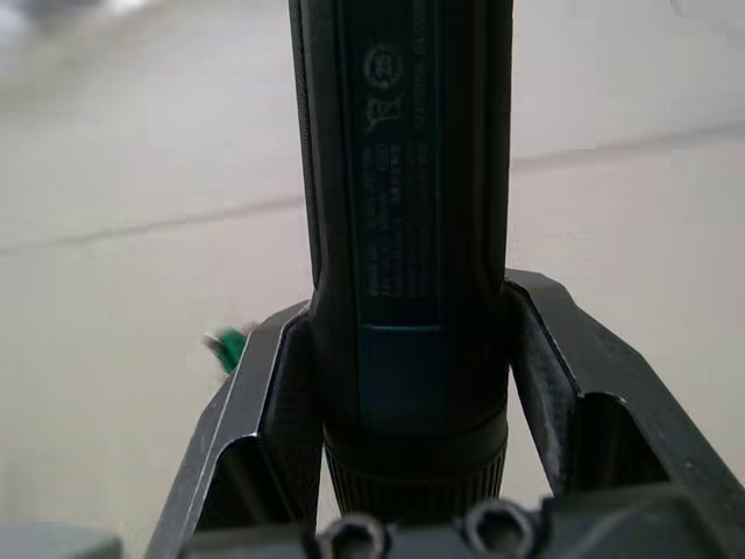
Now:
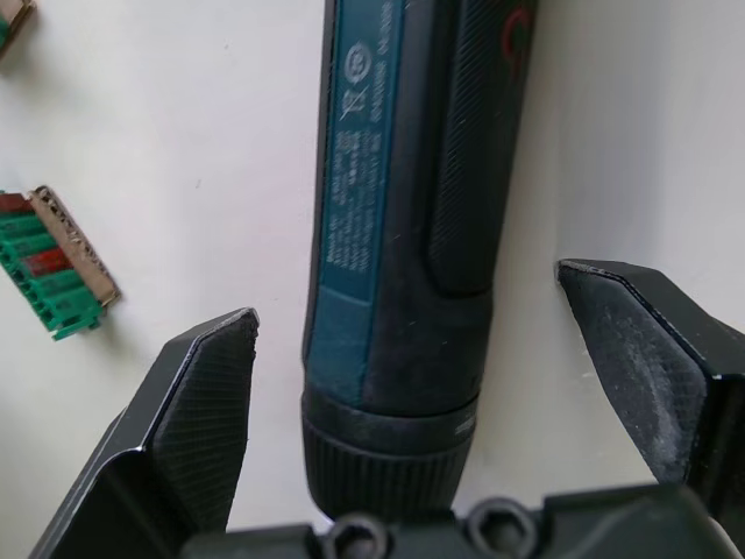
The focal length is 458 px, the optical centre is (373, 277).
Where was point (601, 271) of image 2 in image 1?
on the gripper
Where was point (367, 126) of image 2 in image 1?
moved
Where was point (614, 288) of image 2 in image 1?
on the gripper
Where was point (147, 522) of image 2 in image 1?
on the gripper
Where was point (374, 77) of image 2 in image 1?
moved
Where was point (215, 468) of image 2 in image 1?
on the gripper
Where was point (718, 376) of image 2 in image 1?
on the gripper
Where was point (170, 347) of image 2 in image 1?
on the gripper
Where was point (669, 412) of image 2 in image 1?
on the gripper
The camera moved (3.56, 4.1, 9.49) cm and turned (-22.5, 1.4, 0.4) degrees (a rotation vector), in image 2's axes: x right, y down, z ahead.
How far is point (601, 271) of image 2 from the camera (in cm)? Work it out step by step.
Match in image 1: it moves with the camera, so can't triangulate
Depth by eye ≈ 8.3 cm
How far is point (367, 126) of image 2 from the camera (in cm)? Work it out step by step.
Match in image 1: it moved, so can't triangulate
Depth by eye ≈ 7.8 cm
